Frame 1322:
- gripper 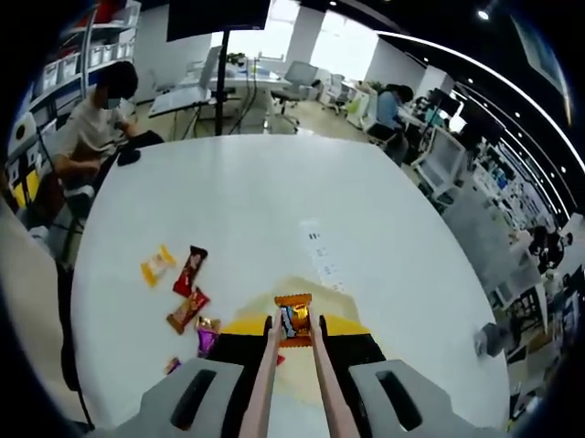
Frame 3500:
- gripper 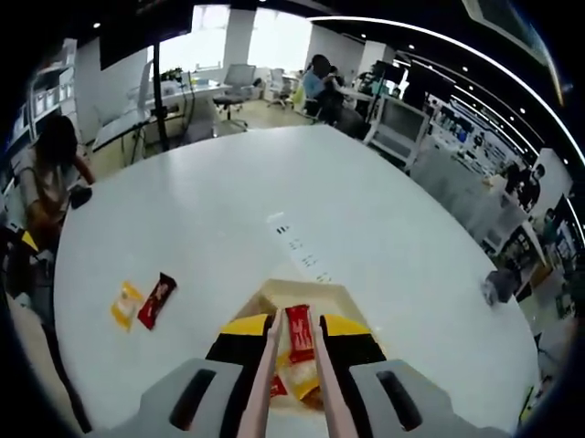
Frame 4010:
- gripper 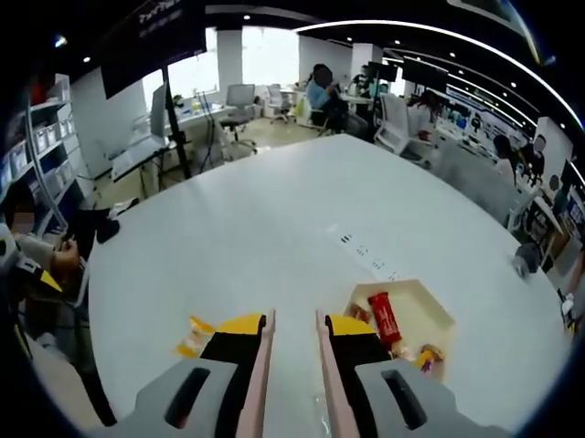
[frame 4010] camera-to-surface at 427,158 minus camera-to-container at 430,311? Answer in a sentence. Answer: From the camera, the surface at 427,158 is more distant than the container at 430,311 by 45.9 inches.
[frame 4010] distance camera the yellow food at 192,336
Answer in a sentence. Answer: Looking through the camera, the yellow food at 192,336 is about 8.3 inches away.
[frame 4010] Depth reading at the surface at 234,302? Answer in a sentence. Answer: The distance from the camera to the surface at 234,302 is 11.1 inches.
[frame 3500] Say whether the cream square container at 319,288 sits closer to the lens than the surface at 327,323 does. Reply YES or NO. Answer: NO
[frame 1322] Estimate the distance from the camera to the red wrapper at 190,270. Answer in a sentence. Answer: The distance between the lens and the red wrapper at 190,270 is 11.6 inches.
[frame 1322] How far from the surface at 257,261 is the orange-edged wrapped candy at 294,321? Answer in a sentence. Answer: Between the orange-edged wrapped candy at 294,321 and the surface at 257,261, the distance is 9.6 inches.
